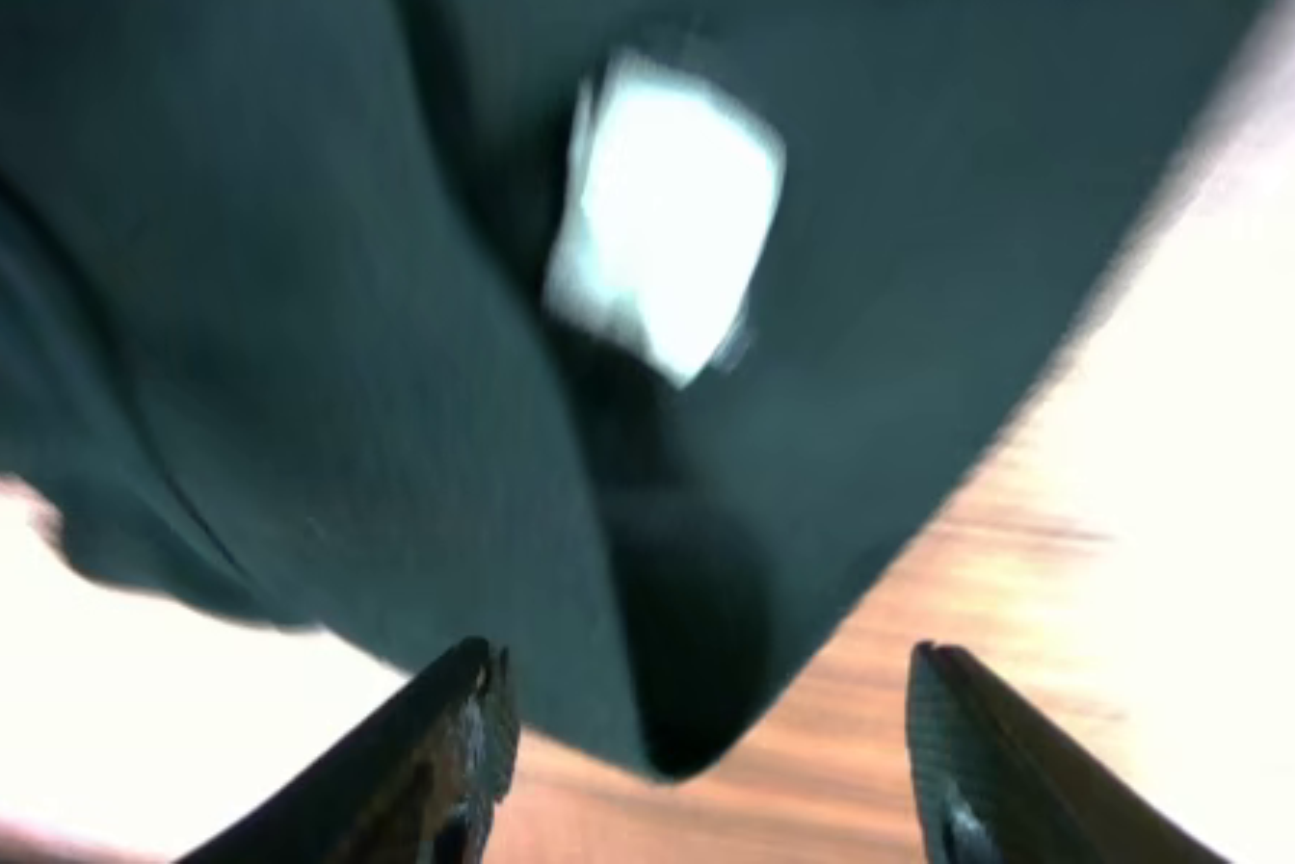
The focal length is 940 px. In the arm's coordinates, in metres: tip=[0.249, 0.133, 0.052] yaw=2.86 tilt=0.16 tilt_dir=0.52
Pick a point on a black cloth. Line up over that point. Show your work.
Black cloth: at (195, 53)
Spot straight below the gripper: (758, 343)
Offset right in the picture ≈ -0.091 m
Offset up in the picture ≈ 0.041 m
Picture right, in the arm's axes = (cos(yaw), sin(yaw)) = (cos(2.86), sin(2.86)) = (-0.961, 0.278)
Picture up, in the arm's axes = (-sin(yaw), cos(yaw)) = (-0.278, -0.961)
Move = offset right · picture right + offset up · picture up = -0.091 · (-0.961, 0.278) + 0.041 · (-0.278, -0.961) = (0.076, -0.065) m
Target = tip + move = (0.249, 0.133) + (0.076, -0.065) = (0.325, 0.068) m
Length of the move = √(0.076² + (-0.065)²) = 0.100 m
Lined up before the move (within 0.02 m)? 0.100 ≥ 0.02, so no
